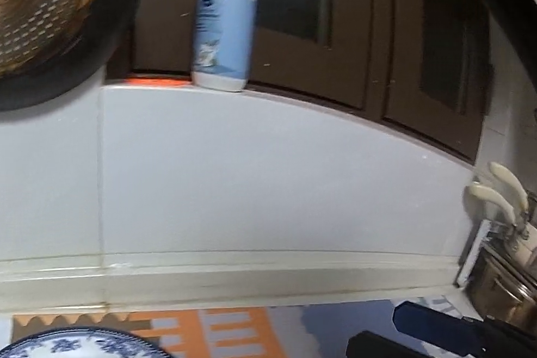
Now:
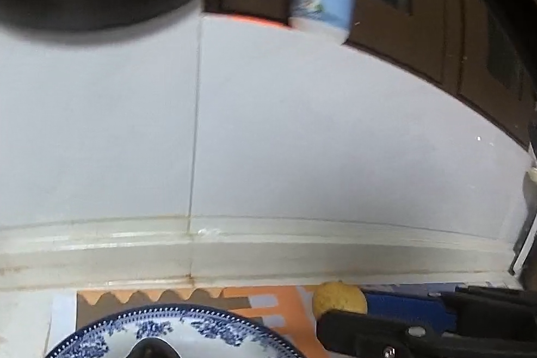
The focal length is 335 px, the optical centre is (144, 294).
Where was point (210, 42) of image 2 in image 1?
[110, 109]
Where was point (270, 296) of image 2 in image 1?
[171, 319]
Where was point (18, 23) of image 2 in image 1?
out of view
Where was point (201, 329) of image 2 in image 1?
[103, 346]
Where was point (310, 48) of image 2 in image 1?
[201, 102]
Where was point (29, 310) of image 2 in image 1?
out of view
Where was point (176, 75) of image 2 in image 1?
[81, 141]
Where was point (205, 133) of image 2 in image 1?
[108, 185]
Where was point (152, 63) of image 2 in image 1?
[62, 132]
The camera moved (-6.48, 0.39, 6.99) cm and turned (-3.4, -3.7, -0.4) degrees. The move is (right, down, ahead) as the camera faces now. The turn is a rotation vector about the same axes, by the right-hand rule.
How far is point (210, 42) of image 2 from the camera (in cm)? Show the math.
In image 1: (110, 109)
Lens distortion: too large to triangulate
Depth by eye ≈ 20.0 cm
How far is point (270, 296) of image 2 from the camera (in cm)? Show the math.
In image 1: (171, 319)
Lens distortion: too large to triangulate
Depth by eye ≈ 30.3 cm
